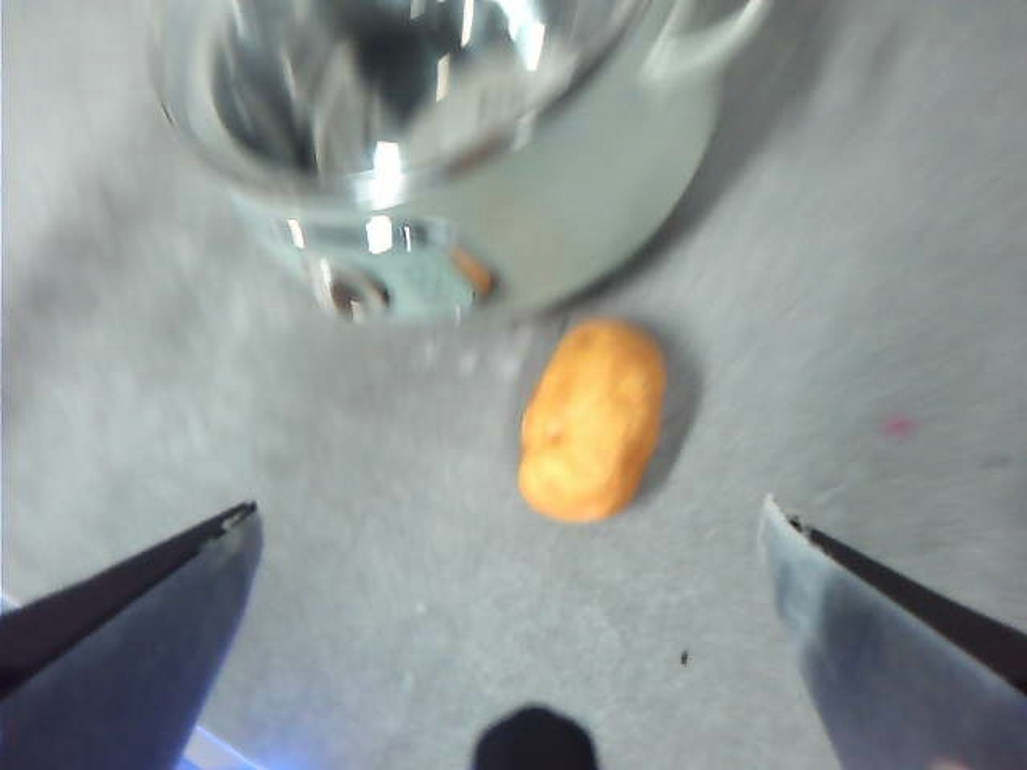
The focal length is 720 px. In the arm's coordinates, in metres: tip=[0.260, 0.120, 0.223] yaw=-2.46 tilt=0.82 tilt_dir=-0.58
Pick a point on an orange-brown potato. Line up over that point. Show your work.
Orange-brown potato: pixel (589, 429)
Going straight down, the gripper lands at: (671, 637)
Error right in the image ~ -0.022 m
Error up in the image ~ 0.077 m
Image right, in the arm's axes = (cos(yaw), sin(yaw)) = (cos(-2.46), sin(-2.46)) = (-0.777, -0.630)
Image up, in the arm's axes = (-sin(yaw), cos(yaw)) = (0.630, -0.777)
Move = error right * image right + error up * image up = -0.022 * (-0.777, -0.630) + 0.077 * (0.630, -0.777) = (0.066, -0.046) m
Goal = tip + move = (0.260, 0.120) + (0.066, -0.046) = (0.326, 0.074) m
Length of the move = sqrt(0.066**2 + (-0.046)**2) = 0.080 m
Lined up before the move (within 0.02 m)? 0.080 >= 0.02, so no
